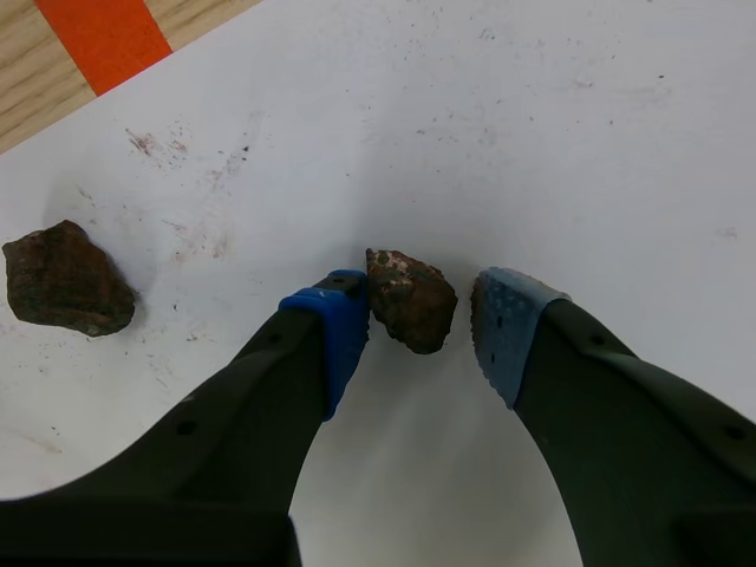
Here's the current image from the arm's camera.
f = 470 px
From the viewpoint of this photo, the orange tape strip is 96 millimeters away.
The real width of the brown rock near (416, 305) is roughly 24 millimeters.
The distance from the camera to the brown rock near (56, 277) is 101 millimeters.
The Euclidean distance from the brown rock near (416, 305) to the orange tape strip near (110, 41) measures 89 millimeters.
